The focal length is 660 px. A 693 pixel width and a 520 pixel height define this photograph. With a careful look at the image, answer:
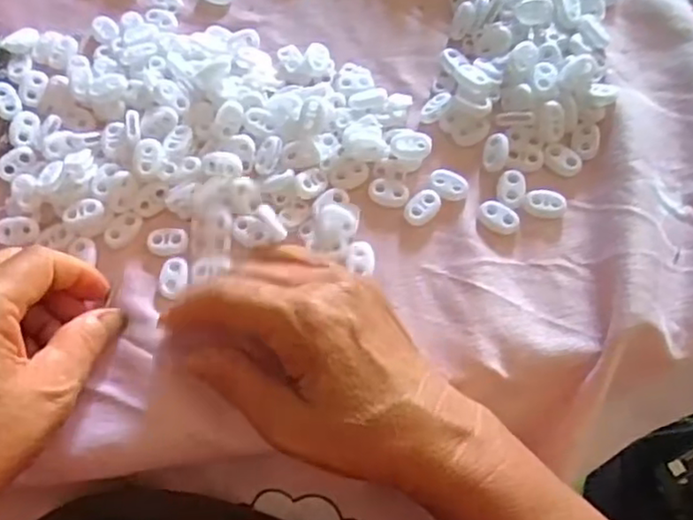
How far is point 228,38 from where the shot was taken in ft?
1.298

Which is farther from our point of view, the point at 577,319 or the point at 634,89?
the point at 634,89

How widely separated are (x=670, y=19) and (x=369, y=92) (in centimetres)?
18.8

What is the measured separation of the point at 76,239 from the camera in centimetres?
35.5

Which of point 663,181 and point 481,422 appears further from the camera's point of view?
point 663,181

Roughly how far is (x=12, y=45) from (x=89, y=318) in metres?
0.194

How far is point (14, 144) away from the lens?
0.376 m

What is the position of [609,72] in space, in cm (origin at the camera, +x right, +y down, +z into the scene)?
(15.1, -10.8, 38.2)

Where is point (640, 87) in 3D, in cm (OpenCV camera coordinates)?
(17.0, -9.9, 38.3)

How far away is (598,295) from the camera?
0.336 metres

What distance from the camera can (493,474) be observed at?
0.270 meters

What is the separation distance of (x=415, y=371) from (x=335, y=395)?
0.038 m

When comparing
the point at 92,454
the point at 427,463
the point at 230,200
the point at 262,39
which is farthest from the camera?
the point at 262,39

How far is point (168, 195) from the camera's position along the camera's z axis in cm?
35.7

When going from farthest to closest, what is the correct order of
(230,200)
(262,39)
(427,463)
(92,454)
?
(262,39)
(230,200)
(92,454)
(427,463)

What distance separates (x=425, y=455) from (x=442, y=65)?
23.0 cm

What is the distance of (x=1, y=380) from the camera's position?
0.271m

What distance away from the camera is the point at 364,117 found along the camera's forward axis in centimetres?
37.1

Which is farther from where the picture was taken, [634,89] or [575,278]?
[634,89]

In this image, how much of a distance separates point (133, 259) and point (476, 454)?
8.00 inches

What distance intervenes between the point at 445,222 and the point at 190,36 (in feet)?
0.615

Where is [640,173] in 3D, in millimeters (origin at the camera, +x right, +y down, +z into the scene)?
(156, -46, 352)

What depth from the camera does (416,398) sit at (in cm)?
27.7
